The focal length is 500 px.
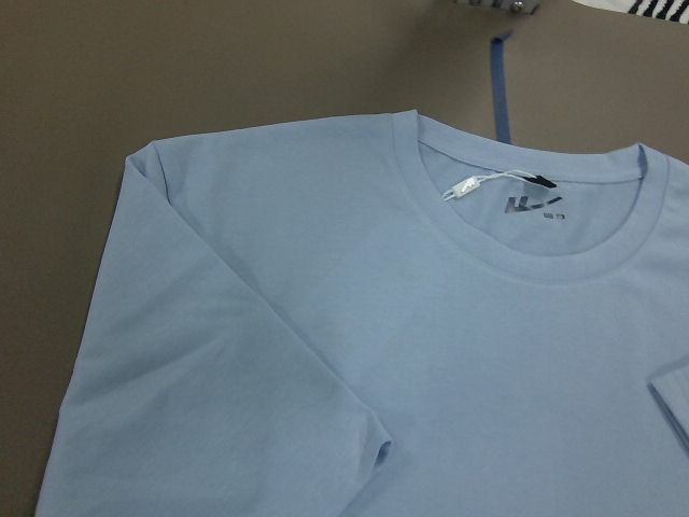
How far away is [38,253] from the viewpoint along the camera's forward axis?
259 mm

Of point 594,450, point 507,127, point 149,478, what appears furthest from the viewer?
point 507,127

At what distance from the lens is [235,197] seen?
28.6 centimetres

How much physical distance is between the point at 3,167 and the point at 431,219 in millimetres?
243

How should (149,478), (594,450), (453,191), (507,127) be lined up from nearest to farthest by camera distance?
1. (149,478)
2. (594,450)
3. (453,191)
4. (507,127)

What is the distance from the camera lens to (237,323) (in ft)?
0.847

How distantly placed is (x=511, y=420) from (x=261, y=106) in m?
0.236

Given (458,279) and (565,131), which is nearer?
(458,279)

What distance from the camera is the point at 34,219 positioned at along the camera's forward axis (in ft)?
0.872

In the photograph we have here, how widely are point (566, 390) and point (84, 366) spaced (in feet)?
0.815

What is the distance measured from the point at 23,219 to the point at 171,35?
0.500 feet

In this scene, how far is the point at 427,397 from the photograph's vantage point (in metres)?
0.258

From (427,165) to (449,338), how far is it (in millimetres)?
113

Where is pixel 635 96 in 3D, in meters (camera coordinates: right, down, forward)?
(0.217, -0.123, 0.373)

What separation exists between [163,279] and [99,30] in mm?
181

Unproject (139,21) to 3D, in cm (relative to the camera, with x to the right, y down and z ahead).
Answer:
(-13.5, -15.9, 32.9)

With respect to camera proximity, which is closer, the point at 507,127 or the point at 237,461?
the point at 237,461

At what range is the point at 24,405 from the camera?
0.230m

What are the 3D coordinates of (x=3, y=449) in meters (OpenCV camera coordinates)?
(-0.152, 0.084, 0.222)

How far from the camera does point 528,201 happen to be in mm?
320

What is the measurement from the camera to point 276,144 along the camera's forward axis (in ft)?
1.000

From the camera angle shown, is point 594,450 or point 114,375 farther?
point 594,450

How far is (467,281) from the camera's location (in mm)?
290
